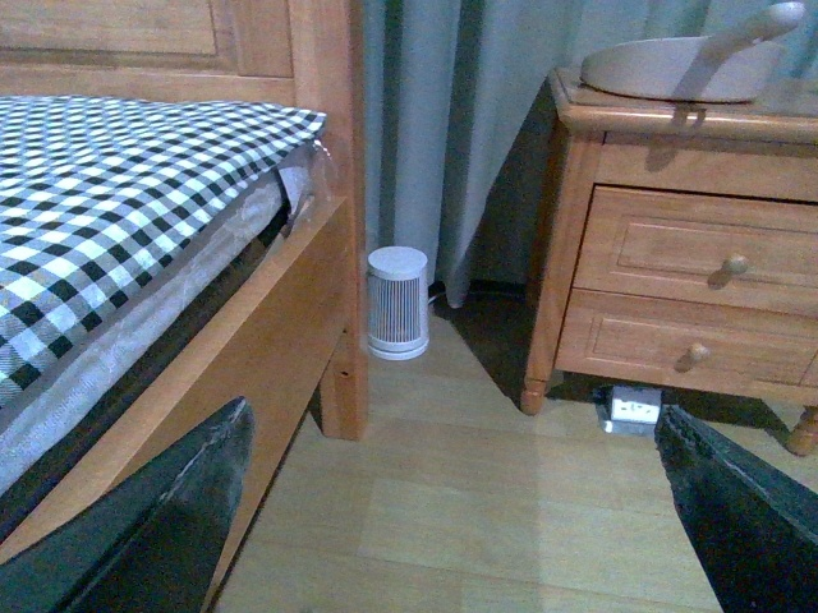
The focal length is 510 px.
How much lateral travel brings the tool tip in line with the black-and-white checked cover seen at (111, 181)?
Left: 18.2 cm

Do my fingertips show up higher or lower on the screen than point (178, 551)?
Higher

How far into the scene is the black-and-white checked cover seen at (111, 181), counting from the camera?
About 29.6 cm

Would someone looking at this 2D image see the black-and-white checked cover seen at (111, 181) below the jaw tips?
No

